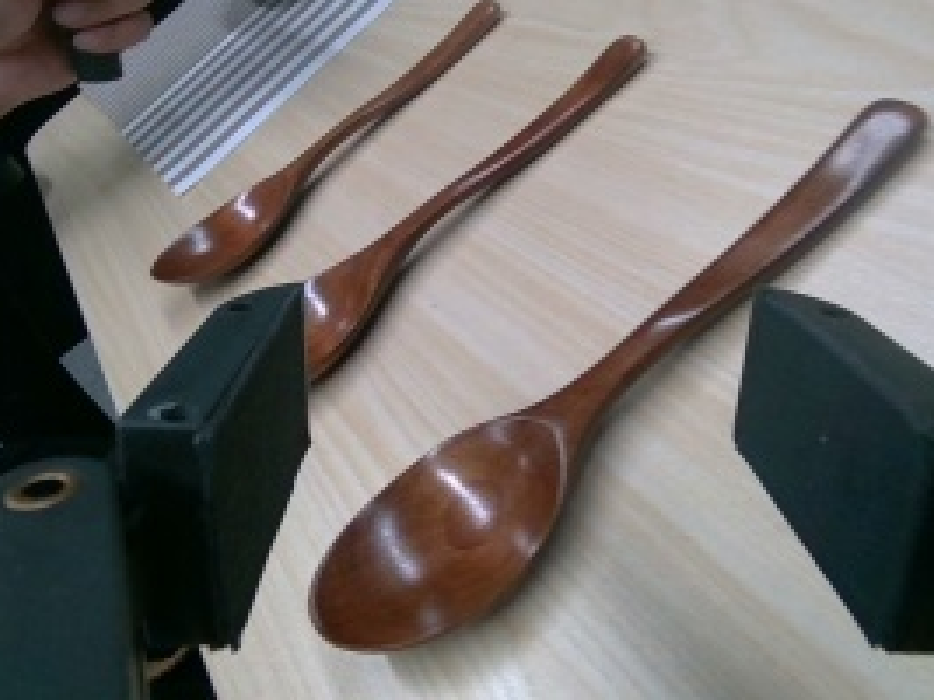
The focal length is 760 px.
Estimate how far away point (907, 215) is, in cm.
17.4
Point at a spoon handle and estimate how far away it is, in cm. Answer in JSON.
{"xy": [855, 166], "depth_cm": 18.2}
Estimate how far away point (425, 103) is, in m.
0.32
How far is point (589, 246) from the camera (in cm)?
21.9
